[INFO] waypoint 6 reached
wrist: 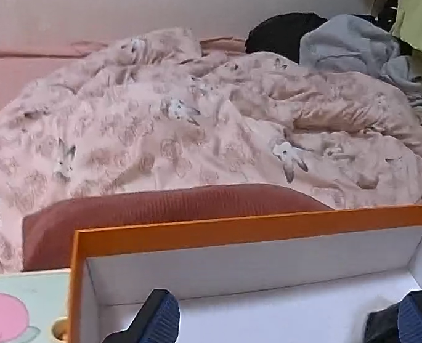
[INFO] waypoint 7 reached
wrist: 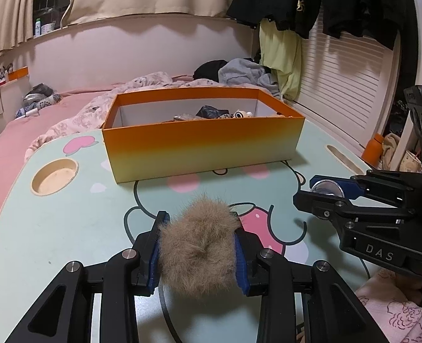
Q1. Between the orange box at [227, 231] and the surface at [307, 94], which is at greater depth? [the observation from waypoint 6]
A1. I think the surface at [307, 94].

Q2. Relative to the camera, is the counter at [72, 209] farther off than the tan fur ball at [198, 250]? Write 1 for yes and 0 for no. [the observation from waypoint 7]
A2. 1

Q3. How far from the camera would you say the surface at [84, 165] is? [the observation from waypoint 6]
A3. Roughly 0.544 m from the viewpoint.

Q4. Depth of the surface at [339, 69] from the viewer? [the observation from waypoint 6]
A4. Roughly 1.095 m.

